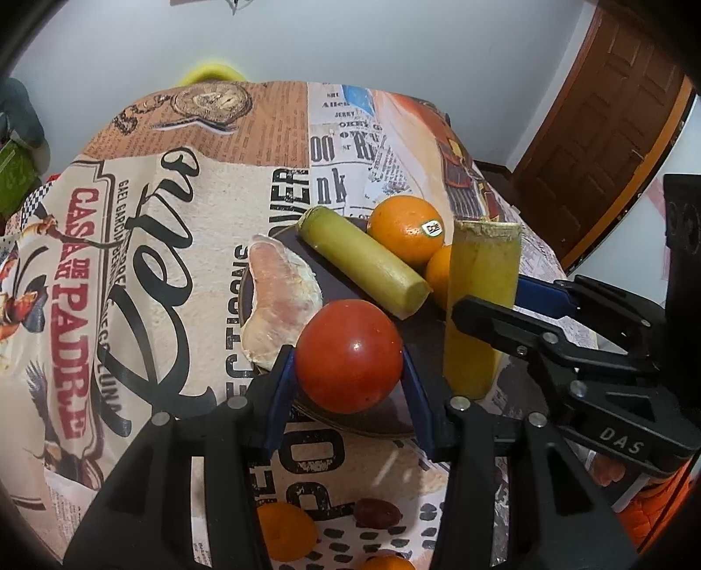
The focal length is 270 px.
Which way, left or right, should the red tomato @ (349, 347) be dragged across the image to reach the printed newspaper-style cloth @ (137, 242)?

left

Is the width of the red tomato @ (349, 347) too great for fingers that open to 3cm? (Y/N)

Y

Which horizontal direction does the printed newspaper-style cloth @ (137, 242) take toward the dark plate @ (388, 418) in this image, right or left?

right

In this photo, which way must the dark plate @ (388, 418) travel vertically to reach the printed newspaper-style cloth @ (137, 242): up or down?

up

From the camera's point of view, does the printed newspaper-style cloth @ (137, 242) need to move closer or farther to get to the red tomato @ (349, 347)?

closer

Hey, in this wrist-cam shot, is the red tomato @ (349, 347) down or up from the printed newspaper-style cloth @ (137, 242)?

down

